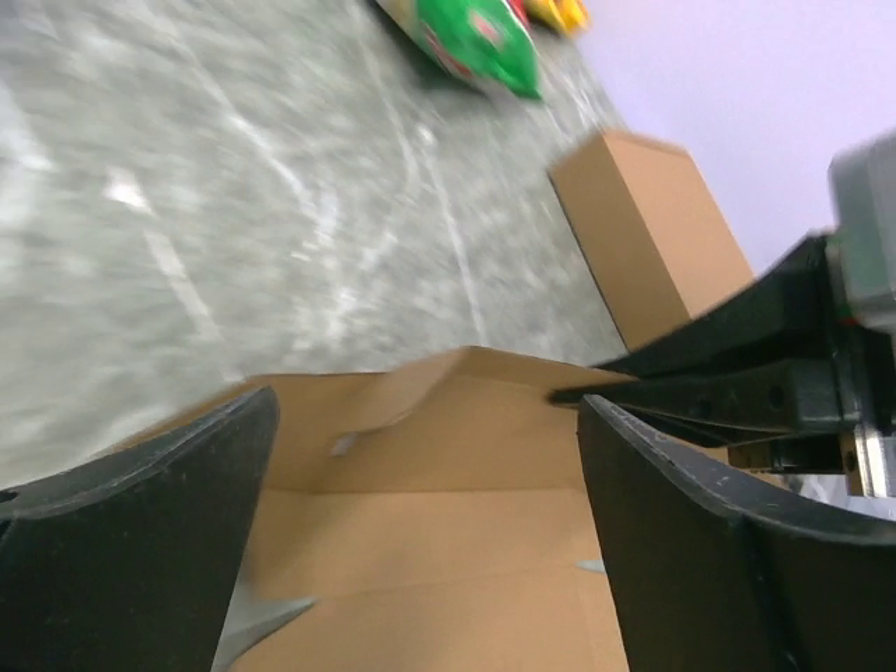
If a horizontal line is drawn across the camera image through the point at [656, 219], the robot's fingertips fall below it.
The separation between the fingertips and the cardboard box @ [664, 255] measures 36.3 cm.
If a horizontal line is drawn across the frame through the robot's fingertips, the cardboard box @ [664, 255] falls above it.
